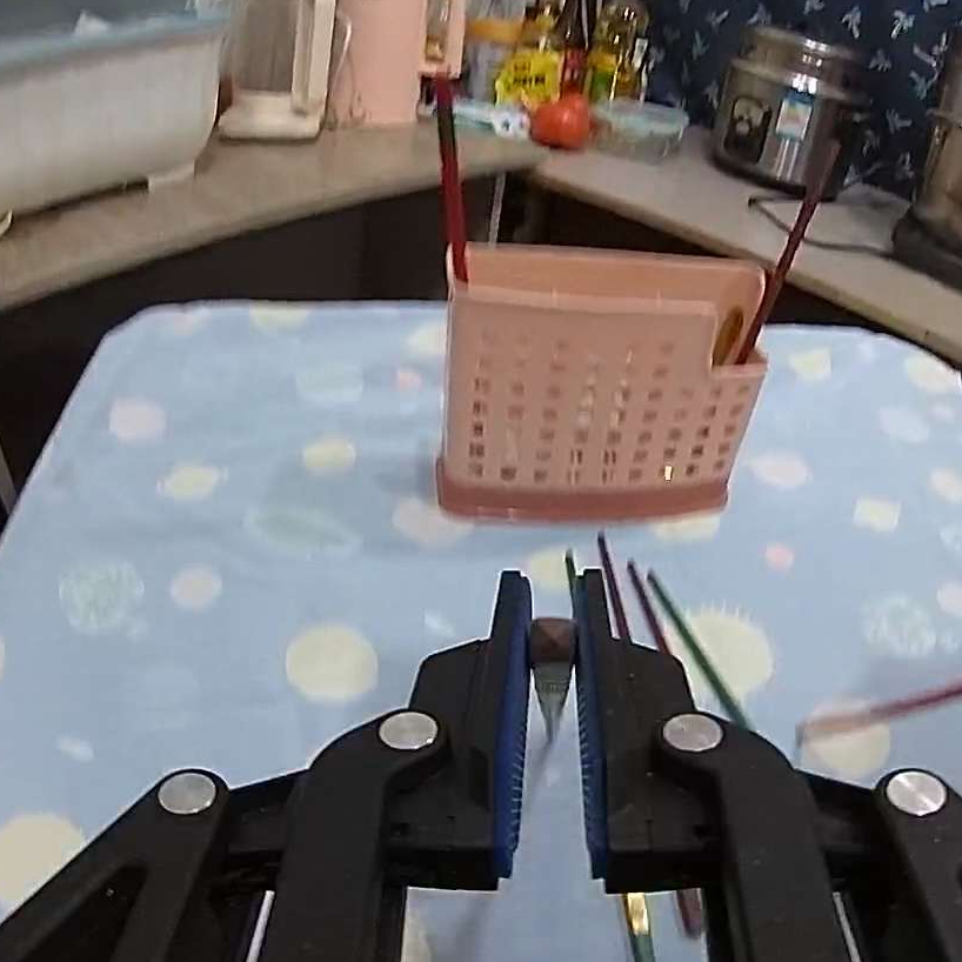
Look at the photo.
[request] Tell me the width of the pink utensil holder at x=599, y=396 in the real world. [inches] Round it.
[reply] around 7 inches
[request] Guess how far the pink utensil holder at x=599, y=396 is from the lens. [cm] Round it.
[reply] around 39 centimeters
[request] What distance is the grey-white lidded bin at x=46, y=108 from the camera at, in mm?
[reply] around 507 millimeters
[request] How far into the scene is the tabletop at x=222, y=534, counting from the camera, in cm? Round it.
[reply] around 38 centimeters
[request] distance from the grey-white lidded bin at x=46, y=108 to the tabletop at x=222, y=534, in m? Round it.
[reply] around 0.46 meters
